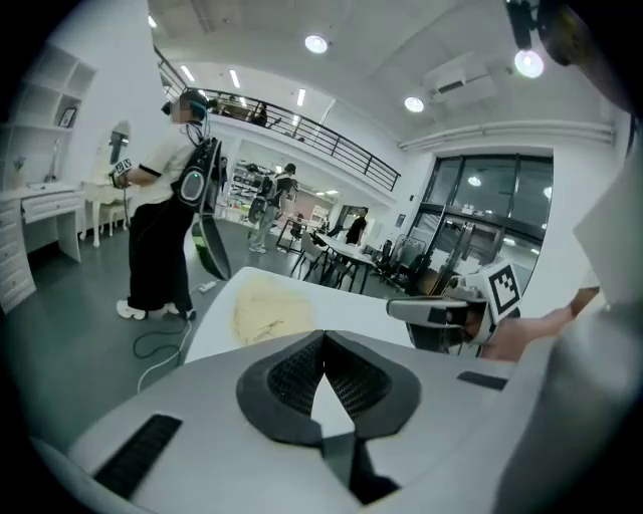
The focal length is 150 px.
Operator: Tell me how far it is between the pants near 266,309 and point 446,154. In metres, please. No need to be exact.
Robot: Looks like 6.2 m.
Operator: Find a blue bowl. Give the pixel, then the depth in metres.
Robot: I can't find the blue bowl in this picture.
